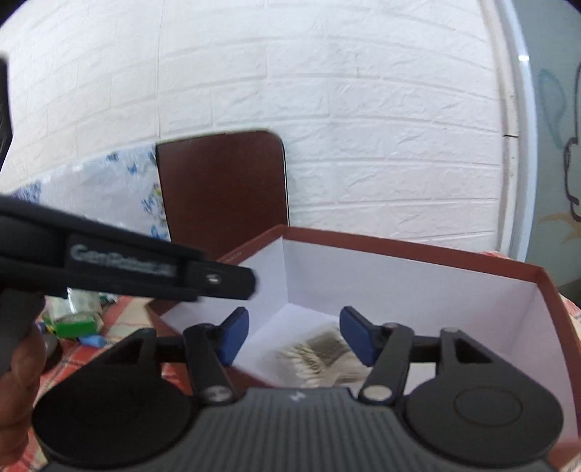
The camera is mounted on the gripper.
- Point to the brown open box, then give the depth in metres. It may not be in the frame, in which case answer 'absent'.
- (399, 250), 0.232 m
